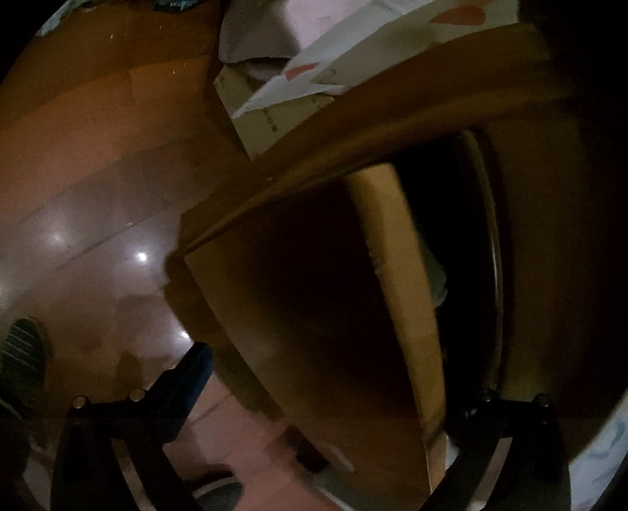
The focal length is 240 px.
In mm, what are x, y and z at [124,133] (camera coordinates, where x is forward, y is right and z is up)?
(293, -344, 251)

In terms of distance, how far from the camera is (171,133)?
0.355m

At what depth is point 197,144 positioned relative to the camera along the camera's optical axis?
0.390 m

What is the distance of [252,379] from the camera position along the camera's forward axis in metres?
0.451

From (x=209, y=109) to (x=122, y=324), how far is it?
0.451 metres

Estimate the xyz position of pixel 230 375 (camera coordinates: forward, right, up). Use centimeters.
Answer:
(42.1, -15.6, -20.4)

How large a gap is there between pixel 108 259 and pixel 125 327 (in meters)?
0.115

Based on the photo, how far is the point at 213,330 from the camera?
1.338 feet

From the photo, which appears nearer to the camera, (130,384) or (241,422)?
(130,384)

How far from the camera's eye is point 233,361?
1.404ft

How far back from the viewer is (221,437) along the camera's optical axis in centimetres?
39.4

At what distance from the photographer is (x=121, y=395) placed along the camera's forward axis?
0.283m

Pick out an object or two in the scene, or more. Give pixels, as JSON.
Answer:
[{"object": "drawer", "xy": [392, 275]}]

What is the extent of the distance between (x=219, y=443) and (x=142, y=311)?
315 millimetres

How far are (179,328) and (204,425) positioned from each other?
207 millimetres

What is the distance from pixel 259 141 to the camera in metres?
0.376
